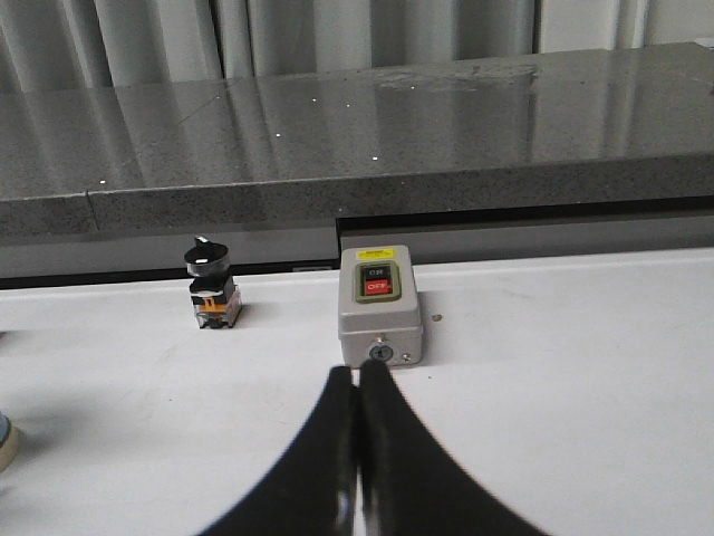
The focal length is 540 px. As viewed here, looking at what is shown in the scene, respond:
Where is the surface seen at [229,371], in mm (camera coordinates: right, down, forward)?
(-96, 84, 399)

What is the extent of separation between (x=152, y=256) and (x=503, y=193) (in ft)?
1.073

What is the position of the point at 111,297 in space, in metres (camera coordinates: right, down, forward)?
(-0.233, 0.038, 0.512)

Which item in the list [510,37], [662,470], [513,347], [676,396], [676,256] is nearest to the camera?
[662,470]

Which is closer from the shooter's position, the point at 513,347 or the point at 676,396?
the point at 676,396

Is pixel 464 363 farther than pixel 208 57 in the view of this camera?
No

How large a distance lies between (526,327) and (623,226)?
153 millimetres

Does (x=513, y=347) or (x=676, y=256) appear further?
(x=676, y=256)

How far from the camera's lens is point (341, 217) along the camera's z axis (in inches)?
19.06

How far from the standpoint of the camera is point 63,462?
33.5cm

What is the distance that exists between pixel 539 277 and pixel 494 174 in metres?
0.097

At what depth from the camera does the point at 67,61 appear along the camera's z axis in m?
0.950

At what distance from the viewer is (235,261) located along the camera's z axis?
0.520 metres

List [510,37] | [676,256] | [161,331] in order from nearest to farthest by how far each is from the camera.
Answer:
1. [161,331]
2. [676,256]
3. [510,37]

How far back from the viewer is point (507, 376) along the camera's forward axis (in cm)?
36.5

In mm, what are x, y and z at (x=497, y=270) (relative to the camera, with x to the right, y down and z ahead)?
(121, 13, 487)

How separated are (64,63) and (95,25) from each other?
0.093m

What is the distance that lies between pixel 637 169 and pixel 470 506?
1.487ft

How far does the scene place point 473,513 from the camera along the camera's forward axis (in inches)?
2.52

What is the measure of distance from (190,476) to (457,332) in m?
0.208

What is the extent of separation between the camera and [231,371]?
1.308 ft

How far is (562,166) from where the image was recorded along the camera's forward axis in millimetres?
454

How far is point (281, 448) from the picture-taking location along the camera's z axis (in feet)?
1.084
